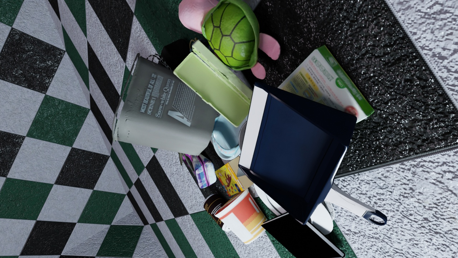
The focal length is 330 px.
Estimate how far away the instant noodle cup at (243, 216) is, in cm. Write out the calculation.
Endpoints: (229, 200), (258, 237)
True size ≈ 13.8 cm
Apparent size = √((258 − 229)² + (237 − 200)²) = 47 px
Distance from the camera = focal length × true size / apparent size = 330 × 13.8 / 47 = 96.9 cm
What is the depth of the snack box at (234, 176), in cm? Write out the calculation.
Endpoints: (228, 161), (243, 190)
True size ≈ 9.8 cm
Apparent size = √((243 − 228)² + (190 − 161)²) = 33 px
Distance from the camera = focal length × true size / apparent size = 330 × 9.8 / 33 = 98.0 cm
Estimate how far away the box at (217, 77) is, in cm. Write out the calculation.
Endpoints: (186, 56), (248, 112)
True size ≈ 17.6 cm
Apparent size = √((248 − 186)² + (112 − 56)²) = 84 px
Distance from the camera = focal length × true size / apparent size = 330 × 17.6 / 84 = 69.1 cm
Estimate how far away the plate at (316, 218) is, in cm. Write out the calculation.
Endpoints: (253, 186), (334, 218)
True size ≈ 20.2 cm
Apparent size = √((334 − 253)² + (218 − 186)²) = 87 px
Distance from the camera = focal length × true size / apparent size = 330 × 20.2 / 87 = 76.6 cm
